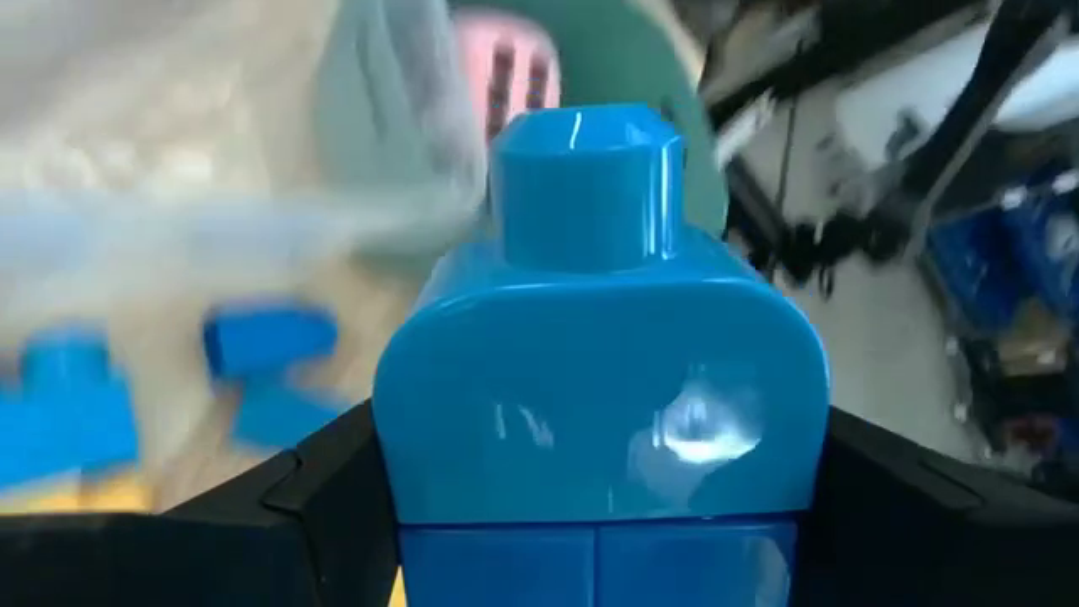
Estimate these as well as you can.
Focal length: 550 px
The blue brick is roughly 2 in across.
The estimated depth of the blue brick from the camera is 3 in.
